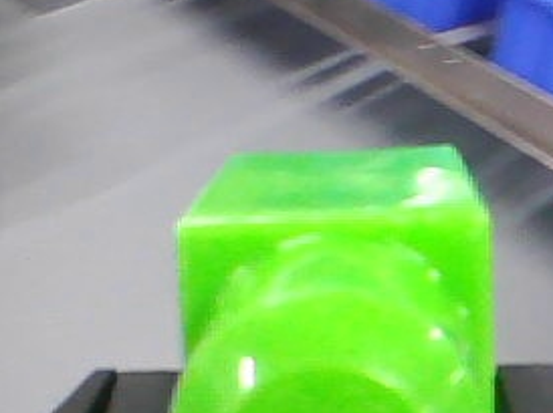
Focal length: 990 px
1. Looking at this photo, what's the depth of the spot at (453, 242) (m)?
0.10m
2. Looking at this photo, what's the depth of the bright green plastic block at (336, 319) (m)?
0.09m
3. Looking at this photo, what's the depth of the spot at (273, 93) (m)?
2.07m
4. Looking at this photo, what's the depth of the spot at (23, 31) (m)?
2.26m
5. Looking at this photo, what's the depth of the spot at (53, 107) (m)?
2.03m
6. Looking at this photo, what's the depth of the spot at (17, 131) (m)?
1.97m
